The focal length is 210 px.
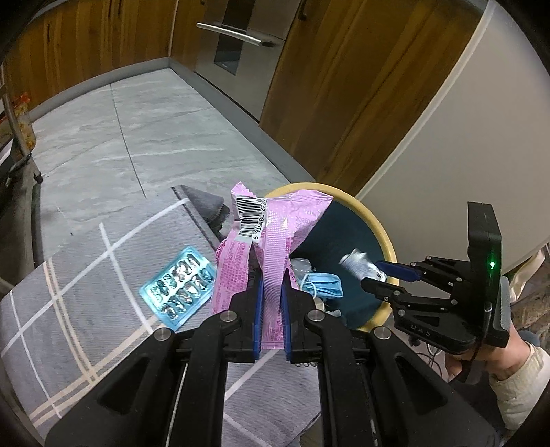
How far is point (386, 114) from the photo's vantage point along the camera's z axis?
0.36 metres

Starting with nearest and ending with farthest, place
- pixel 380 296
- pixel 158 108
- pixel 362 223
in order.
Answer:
pixel 380 296, pixel 362 223, pixel 158 108

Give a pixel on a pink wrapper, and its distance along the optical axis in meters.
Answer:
[275, 237], 0.102 meters

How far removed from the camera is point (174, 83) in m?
0.94

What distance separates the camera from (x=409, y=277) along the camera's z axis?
199 mm

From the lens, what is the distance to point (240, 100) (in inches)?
27.43

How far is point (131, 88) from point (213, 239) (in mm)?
1254

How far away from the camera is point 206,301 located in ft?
0.79

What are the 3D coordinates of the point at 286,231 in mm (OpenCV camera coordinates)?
(7, 3, 102)

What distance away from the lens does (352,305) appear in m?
0.36

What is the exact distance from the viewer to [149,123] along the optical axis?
705 millimetres

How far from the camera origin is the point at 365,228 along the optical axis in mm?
362

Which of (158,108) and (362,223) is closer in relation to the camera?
(362,223)

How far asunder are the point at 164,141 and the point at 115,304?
66.3cm

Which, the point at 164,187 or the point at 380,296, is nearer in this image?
the point at 380,296

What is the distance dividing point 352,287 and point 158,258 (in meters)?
0.35

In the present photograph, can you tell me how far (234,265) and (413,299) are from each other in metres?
0.16

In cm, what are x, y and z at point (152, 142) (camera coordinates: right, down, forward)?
(-45.0, -31.2, 65.5)
